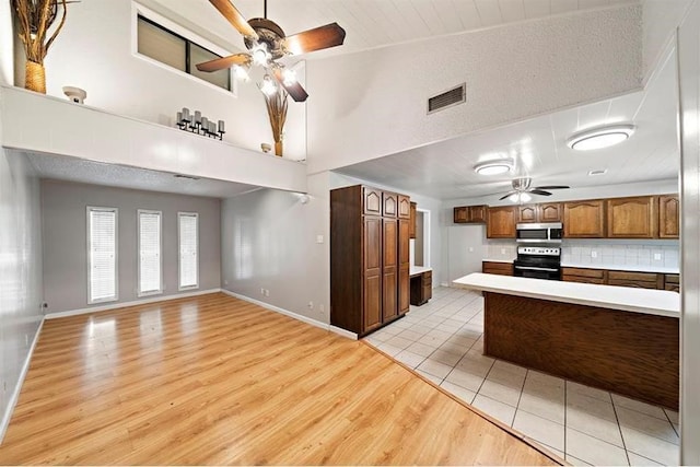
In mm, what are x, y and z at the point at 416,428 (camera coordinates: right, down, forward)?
(504, 1482, 1922)

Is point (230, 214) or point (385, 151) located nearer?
point (385, 151)

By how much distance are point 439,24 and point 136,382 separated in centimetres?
455

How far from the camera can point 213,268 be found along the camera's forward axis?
6.52 m

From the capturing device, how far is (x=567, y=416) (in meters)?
2.03

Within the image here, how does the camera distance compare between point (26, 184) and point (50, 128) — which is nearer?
point (50, 128)

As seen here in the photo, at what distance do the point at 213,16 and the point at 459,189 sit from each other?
518 centimetres

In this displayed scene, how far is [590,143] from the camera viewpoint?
243 cm

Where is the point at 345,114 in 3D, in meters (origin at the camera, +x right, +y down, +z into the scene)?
(-0.07, -1.71, 3.63)

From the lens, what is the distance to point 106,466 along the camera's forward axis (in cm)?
160

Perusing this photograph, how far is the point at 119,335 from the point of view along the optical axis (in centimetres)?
370

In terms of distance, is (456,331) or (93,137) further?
(456,331)

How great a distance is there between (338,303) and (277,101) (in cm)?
365

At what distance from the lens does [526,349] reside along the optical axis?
2.79m

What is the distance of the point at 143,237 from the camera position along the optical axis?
17.9 ft

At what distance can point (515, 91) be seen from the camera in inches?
82.7

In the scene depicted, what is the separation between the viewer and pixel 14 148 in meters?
2.04

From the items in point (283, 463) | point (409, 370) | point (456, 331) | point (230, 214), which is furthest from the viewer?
point (230, 214)

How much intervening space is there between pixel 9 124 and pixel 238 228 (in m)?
3.95

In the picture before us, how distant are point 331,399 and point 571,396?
2159 millimetres

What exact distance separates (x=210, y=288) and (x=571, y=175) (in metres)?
7.88

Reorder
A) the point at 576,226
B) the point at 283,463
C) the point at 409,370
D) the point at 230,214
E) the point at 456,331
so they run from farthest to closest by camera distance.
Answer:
the point at 230,214 > the point at 576,226 > the point at 456,331 > the point at 409,370 > the point at 283,463

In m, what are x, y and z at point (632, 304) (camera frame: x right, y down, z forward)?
(2.36, 0.59, 2.11)
